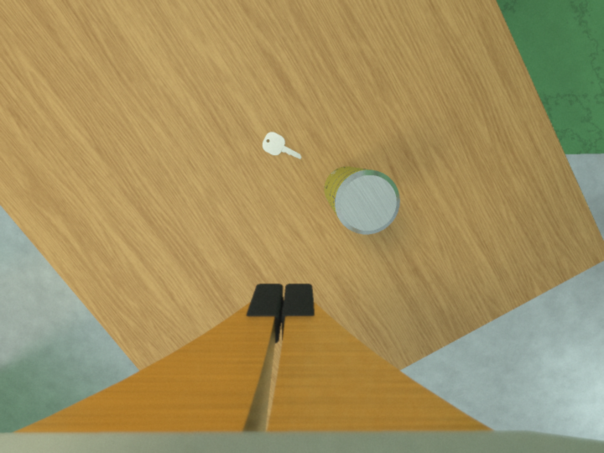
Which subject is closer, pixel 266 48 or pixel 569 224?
pixel 266 48

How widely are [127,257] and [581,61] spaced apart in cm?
84.3

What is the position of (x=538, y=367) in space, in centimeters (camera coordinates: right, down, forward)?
(92.0, 54.8, 121.9)

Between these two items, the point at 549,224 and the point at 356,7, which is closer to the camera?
the point at 356,7

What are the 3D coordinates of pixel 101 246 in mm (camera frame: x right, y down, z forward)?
(-253, 25, 398)

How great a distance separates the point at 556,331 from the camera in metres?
1.187

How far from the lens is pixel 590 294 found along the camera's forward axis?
1.156 metres

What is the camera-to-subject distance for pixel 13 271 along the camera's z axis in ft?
3.726

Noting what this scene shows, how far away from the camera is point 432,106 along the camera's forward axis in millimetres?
363

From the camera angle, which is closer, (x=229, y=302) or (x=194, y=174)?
(x=194, y=174)

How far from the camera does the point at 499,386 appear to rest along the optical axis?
4.056 ft

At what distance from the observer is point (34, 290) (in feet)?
3.777

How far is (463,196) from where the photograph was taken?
15.16 inches

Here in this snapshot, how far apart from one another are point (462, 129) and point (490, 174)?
65 mm

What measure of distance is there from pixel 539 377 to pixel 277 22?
5.043 feet

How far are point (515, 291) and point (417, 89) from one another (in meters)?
0.288

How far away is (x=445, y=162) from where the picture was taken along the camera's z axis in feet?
1.235
